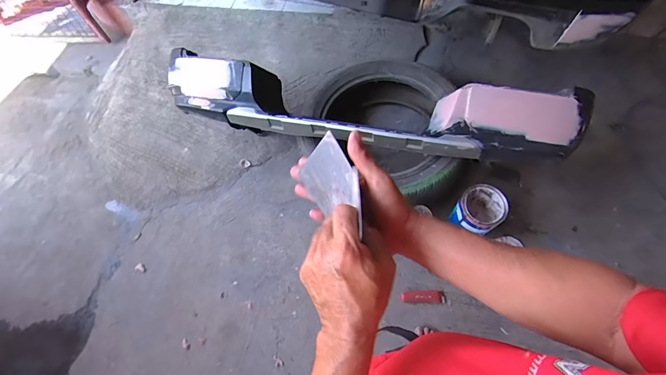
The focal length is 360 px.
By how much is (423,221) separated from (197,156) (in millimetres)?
1949

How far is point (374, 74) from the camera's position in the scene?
183.1cm

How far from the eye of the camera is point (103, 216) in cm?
208.3

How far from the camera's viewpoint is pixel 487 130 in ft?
4.53

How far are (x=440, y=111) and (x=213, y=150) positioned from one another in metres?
1.32

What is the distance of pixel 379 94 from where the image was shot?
195.5 centimetres

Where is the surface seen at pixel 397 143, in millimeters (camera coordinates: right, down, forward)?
(255, -172, 1417)

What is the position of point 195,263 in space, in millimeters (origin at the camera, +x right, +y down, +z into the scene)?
(-687, 380, 1793)

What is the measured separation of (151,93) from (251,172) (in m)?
1.04

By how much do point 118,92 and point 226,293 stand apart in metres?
1.74

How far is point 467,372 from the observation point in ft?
1.08

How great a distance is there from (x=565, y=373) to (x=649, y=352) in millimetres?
96

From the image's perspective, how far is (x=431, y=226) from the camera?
0.41 metres

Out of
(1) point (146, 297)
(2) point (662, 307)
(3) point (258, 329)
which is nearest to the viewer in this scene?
(2) point (662, 307)

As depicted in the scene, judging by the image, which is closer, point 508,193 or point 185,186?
point 508,193

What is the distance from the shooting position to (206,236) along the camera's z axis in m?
1.86

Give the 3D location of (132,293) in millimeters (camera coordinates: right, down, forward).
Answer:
(-1017, 537, 1821)

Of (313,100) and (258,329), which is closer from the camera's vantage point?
(258,329)

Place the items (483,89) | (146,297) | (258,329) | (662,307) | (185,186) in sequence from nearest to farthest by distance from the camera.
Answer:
(662,307)
(483,89)
(258,329)
(146,297)
(185,186)

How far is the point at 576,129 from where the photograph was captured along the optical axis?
1.39 meters

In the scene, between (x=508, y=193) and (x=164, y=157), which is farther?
(x=164, y=157)

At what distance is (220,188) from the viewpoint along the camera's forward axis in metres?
1.99

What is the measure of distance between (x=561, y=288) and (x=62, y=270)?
232.5cm
